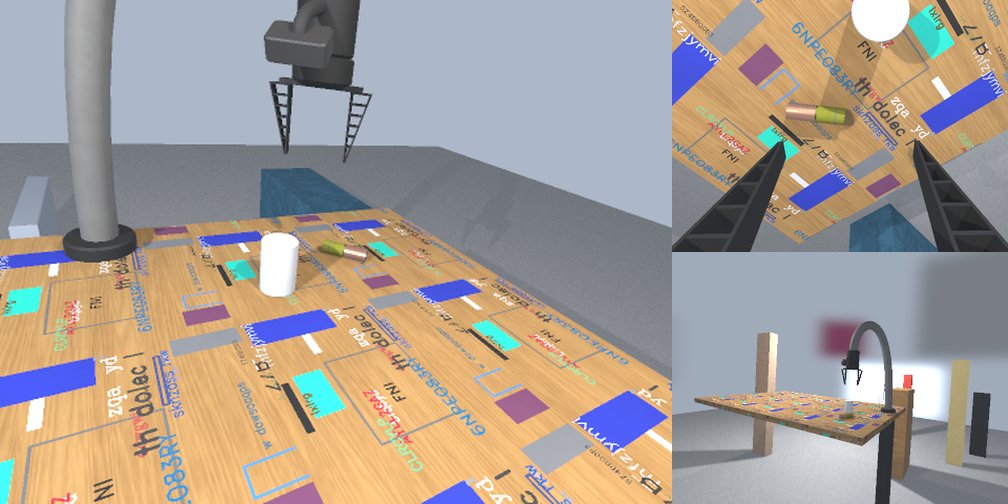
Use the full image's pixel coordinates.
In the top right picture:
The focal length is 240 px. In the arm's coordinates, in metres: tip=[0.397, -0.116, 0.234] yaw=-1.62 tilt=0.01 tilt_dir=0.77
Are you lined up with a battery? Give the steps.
Battery: at (814, 113)
Going straight down, the gripper lands at: (856, 62)
Offset right in the picture ≈ -0.050 m
Offset up in the picture ≈ -0.057 m
Picture right, in the arm's axes = (cos(yaw), sin(yaw)) = (cos(-1.62), sin(-1.62)) = (-0.049, -0.999)
Picture up, in the arm's axes = (-sin(yaw), cos(yaw)) = (0.999, -0.049)
Move = offset right · picture right + offset up · picture up = -0.050 · (-0.049, -0.999) + (-0.057) · (0.999, -0.049) = (-0.054, 0.053) m
Goal = tip + move = (0.397, -0.116) + (-0.054, 0.053) = (0.343, -0.063) m
Distance to move = √((-0.054)² + 0.053²) = 0.076 m
Lined up (within 0.02 m)? 0.076 ≥ 0.02, so no
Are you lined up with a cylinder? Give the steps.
Cylinder: at (880, 10)
Going straight down, the gripper lands at: (856, 62)
Offset right in the picture ≈ 0.022 m
Offset up in the picture ≈ 0.064 m
Picture right, in the arm's axes = (cos(yaw), sin(yaw)) = (cos(-1.62), sin(-1.62)) = (-0.049, -0.999)
Picture up, in the arm's axes = (-sin(yaw), cos(yaw)) = (0.999, -0.049)
Move = offset right · picture right + offset up · picture up = 0.022 · (-0.049, -0.999) + 0.064 · (0.999, -0.049) = (0.063, -0.025) m
Goal = tip + move = (0.397, -0.116) + (0.063, -0.025) = (0.460, -0.141) m
Distance to move = √(0.063² + (-0.025)²) = 0.068 m
Lined up (within 0.02 m)? 0.068 ≥ 0.02, so no
